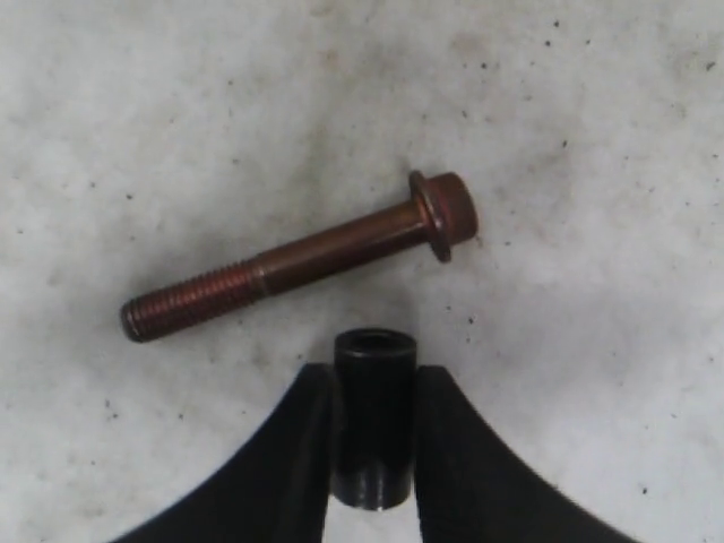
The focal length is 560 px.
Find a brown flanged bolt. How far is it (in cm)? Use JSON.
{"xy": [307, 255], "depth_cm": 11.3}
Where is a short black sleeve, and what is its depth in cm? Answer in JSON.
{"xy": [373, 442], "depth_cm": 10.7}
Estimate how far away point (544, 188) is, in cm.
13.0
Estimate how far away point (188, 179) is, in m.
0.12
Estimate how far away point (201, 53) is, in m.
0.11
